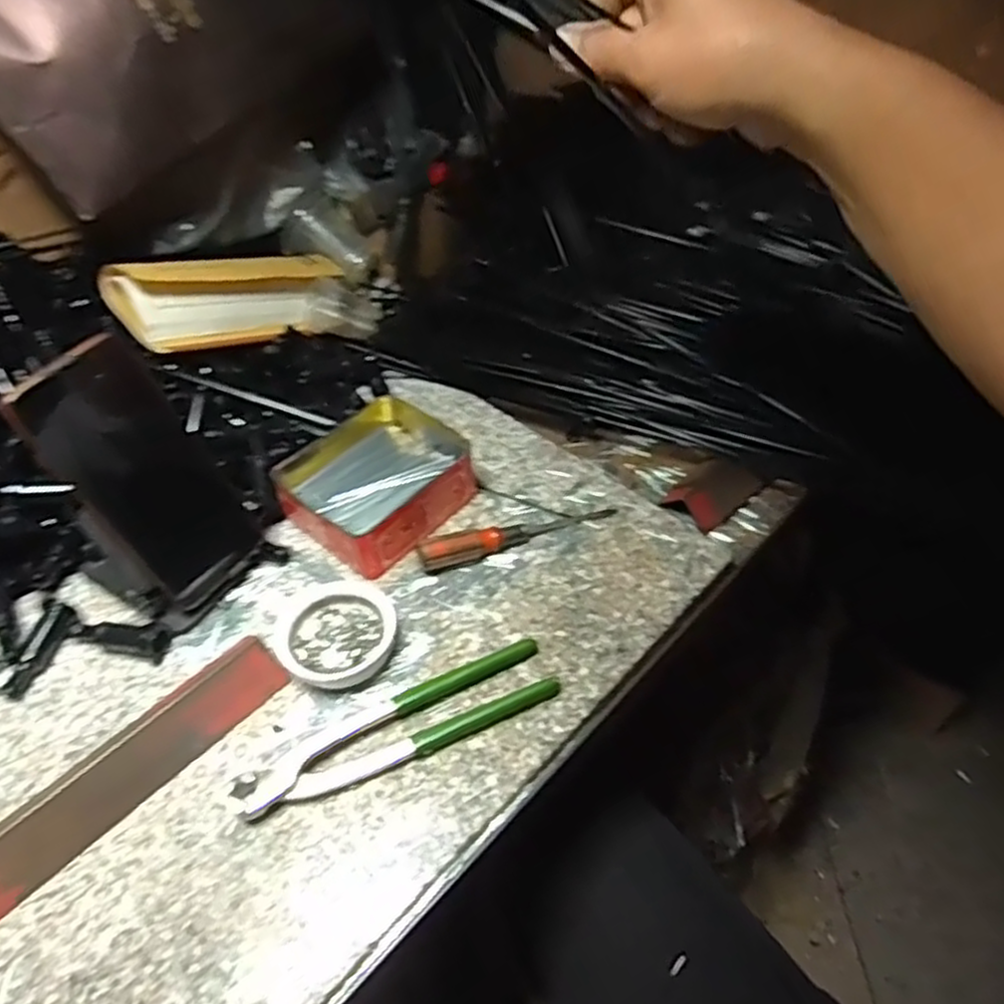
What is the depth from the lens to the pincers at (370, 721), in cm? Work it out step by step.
Edges: (255, 785), (537, 651)
Real span across the view ≈ 18.8 cm
Span in the image = √((537 - 255)² + (785 - 651)²) = 312 px
Focal length ≈ 750 px
Distance = focal length · real span / span in the image = 750 · 18.8 / 312 = 45.2 cm
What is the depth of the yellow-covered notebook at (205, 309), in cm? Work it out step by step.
Edges: (98, 289), (343, 277)
Real span across the view ≈ 20.8 cm
Span in the image = √((343 - 98)² + (289 - 277)²) = 245 px
Distance = focal length · real span / span in the image = 750 · 20.8 / 245 = 63.7 cm
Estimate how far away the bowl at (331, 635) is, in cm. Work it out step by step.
Edges: (268, 638), (397, 638)
Real span across the view ≈ 8.3 cm
Span in the image = 397 - 268 = 129 px
Distance = focal length · real span / span in the image = 750 · 8.3 / 129 = 48.3 cm
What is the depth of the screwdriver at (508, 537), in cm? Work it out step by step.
Edges: (421, 565), (616, 509)
Real span across the view ≈ 14.7 cm
Span in the image = √((616 - 421)² + (565 - 509)²) = 203 px
Distance = focal length · real span / span in the image = 750 · 14.7 / 203 = 54.3 cm
